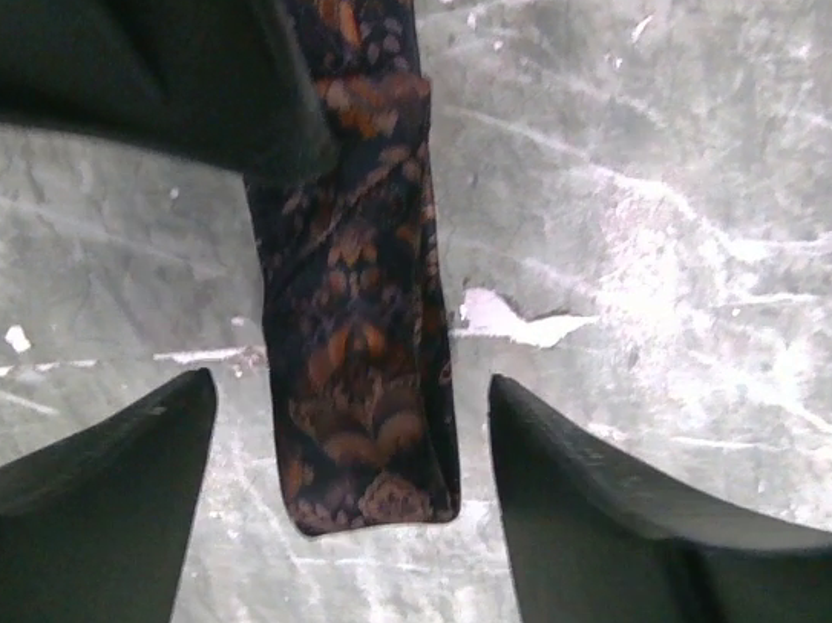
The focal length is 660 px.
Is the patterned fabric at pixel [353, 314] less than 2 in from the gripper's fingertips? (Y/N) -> Y
